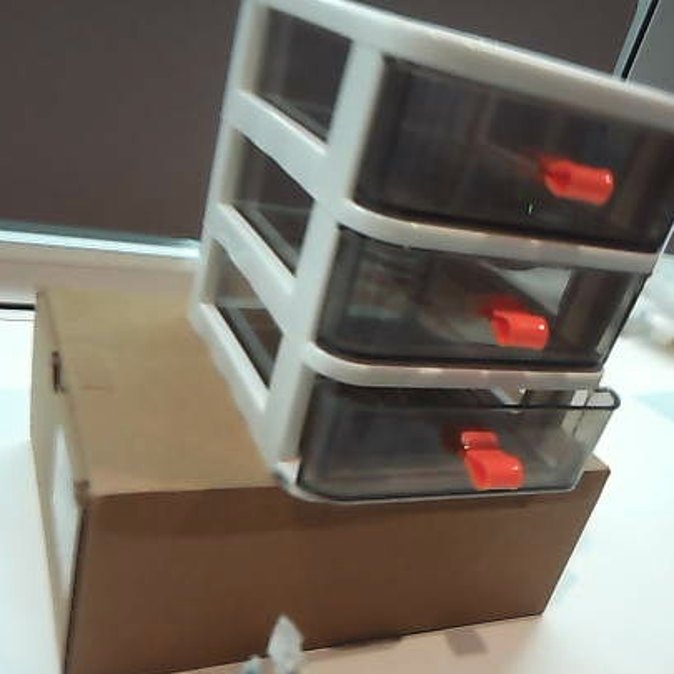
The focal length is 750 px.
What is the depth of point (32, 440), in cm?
41.8
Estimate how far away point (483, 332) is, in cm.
27.8
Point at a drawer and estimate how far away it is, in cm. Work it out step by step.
Position in the image: (373, 443)
Endpoints: (456, 493), (460, 390)
Size in pixels = √((460 - 456)² + (493 - 390)²) = 103 px
Actual size ≈ 4.1 cm
Depth = focal length × actual size / size in pixels = 750 × 4.1 / 103 = 29.9 cm
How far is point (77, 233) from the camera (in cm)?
65.3
